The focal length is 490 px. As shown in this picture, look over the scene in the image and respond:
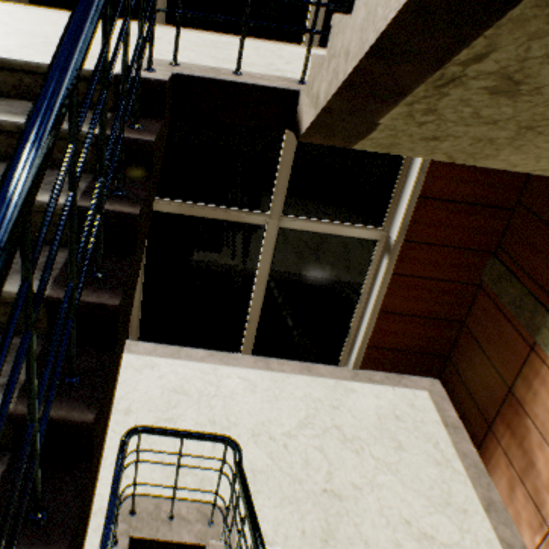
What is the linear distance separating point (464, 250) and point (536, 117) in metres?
3.84

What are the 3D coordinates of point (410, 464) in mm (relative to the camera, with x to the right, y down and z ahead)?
(1251, 1782, 5134)

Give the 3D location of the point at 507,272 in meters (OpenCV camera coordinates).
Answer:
(2.24, -0.07, 5.13)

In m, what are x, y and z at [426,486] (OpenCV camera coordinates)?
(1.35, 1.90, 4.97)

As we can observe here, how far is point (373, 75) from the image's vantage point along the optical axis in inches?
56.9

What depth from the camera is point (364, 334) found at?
584 centimetres

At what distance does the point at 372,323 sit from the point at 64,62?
520 cm

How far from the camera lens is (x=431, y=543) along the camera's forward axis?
4.50 m

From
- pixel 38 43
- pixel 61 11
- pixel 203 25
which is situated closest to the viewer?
pixel 38 43

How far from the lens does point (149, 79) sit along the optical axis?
1901mm

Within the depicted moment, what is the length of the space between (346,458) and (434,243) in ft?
7.59

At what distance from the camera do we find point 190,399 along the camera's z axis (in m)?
5.16

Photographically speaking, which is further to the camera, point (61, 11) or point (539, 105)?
point (61, 11)

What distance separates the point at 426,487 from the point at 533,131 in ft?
13.1

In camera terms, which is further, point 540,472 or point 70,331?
point 540,472

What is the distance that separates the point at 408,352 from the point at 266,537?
2760 mm

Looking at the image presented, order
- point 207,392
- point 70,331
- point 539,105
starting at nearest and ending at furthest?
point 70,331 < point 539,105 < point 207,392

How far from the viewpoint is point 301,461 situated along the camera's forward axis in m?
4.85

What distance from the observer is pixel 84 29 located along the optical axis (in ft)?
3.02

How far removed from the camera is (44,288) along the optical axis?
98 centimetres

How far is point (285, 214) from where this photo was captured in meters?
5.16

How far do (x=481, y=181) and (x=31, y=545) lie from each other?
4.82m

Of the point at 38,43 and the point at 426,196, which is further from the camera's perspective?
the point at 426,196
